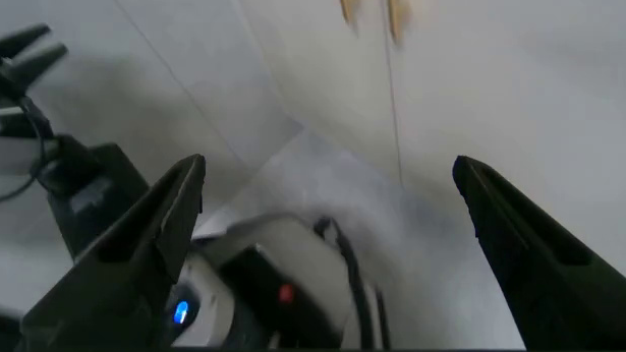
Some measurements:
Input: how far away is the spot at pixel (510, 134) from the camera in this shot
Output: Looks like 36.7cm.
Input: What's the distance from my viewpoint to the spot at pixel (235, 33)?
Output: It's roughly 77.4cm from the lens.
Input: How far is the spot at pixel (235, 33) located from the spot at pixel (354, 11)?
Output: It's about 43.7cm.
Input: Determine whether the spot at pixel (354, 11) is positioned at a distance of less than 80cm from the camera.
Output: Yes.
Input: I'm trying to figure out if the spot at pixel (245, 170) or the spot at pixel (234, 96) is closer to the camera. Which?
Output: The spot at pixel (234, 96), it seems.
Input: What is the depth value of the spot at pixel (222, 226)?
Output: The depth is 105.0cm.
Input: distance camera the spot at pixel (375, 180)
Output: The spot at pixel (375, 180) sits about 95.8cm away.
